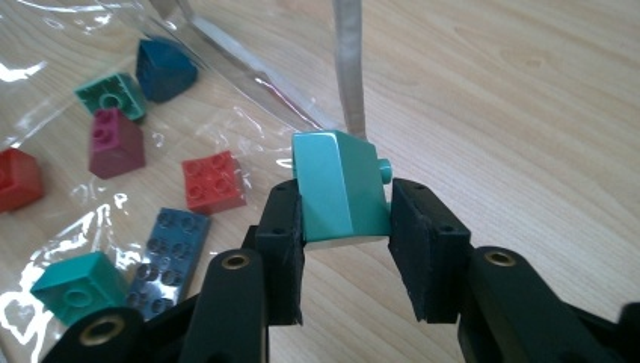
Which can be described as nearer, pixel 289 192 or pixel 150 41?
pixel 289 192

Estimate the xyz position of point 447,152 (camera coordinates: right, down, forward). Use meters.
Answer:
(0.084, -0.020, 0.213)

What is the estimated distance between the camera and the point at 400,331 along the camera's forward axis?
0.177 meters

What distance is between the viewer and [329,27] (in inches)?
10.34

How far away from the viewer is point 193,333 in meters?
0.051

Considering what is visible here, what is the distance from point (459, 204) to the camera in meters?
0.200

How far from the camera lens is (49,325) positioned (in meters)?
0.194

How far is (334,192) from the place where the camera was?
0.089 meters

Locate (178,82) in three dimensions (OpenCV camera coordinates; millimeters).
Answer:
(-103, -74, 241)

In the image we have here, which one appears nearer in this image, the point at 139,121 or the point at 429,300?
the point at 429,300

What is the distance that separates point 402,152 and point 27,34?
34.2cm

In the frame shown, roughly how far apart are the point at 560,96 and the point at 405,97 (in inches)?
4.09

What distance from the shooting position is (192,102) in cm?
24.6

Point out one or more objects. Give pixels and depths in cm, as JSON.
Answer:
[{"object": "teal brick", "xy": [340, 188], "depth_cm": 8.9}, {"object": "magenta brick", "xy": [116, 139], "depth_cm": 20.4}, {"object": "bag", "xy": [228, 68], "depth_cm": 25.4}, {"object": "dark blue plate", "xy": [171, 250], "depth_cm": 19.2}, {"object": "red brick", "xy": [212, 182], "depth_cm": 19.8}]

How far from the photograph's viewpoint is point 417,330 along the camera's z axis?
0.578 ft

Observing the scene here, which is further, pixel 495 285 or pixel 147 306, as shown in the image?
pixel 147 306

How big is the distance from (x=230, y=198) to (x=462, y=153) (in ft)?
0.493

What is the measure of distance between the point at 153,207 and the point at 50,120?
0.123m
